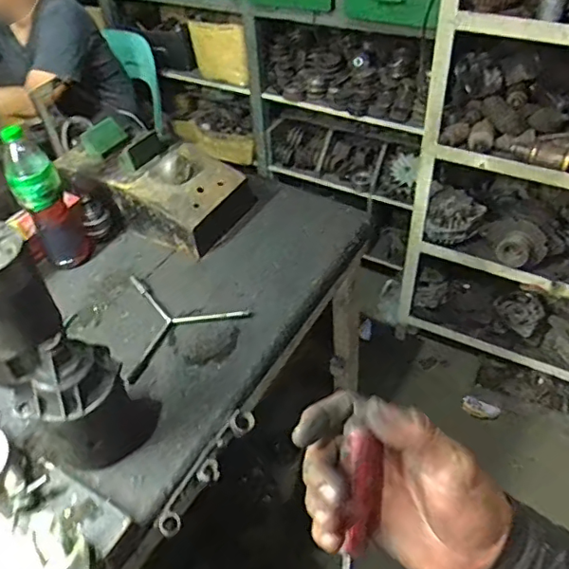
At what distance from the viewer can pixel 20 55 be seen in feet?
6.02

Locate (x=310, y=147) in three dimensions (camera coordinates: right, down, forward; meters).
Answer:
(0.099, -0.519, 2.066)

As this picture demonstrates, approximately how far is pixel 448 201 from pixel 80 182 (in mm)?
995

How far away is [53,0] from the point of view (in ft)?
5.18

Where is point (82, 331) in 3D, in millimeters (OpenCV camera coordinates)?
(-348, 81, 937)

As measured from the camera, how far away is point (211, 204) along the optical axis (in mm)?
1028

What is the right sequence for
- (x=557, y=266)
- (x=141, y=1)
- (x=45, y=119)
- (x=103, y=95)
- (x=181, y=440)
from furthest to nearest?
(x=141, y=1) → (x=103, y=95) → (x=557, y=266) → (x=45, y=119) → (x=181, y=440)

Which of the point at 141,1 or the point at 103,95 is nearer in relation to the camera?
the point at 103,95

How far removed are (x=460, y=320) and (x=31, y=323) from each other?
59.58 inches

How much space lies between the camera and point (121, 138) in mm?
1129

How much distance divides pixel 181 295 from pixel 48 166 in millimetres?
320

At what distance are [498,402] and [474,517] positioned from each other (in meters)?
1.59

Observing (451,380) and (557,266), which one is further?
(451,380)

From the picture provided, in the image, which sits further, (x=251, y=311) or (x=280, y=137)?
(x=280, y=137)

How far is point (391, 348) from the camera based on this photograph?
194.0 cm

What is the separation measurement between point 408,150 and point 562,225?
0.56 meters

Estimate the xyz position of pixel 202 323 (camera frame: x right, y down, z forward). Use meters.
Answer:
(-0.139, 0.067, 0.925)

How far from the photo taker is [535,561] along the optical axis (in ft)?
1.06

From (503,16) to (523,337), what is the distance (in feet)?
3.22

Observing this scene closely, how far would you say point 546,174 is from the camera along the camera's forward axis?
1.34 metres

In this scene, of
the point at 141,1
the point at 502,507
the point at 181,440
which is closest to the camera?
the point at 502,507

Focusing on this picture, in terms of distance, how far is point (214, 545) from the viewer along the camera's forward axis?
130.3 centimetres

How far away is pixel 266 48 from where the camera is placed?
6.215ft
